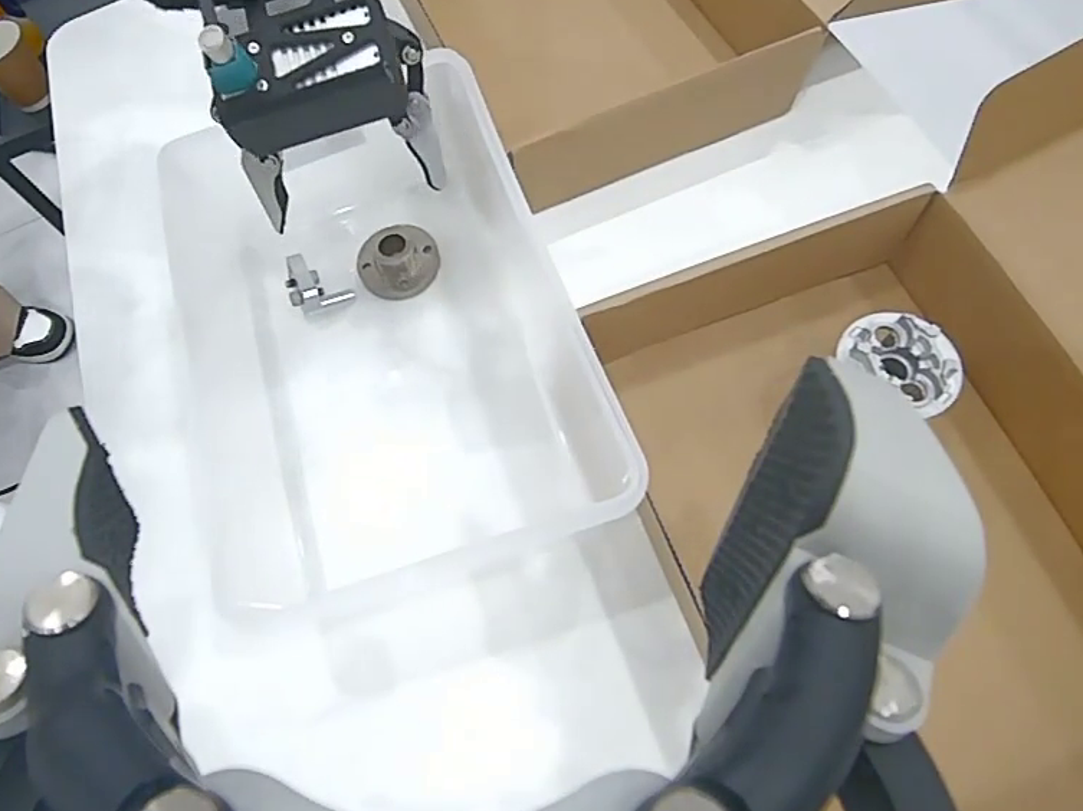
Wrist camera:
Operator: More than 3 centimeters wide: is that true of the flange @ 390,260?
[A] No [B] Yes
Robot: B
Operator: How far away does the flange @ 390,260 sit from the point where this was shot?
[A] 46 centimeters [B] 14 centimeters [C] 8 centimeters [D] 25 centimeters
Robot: A
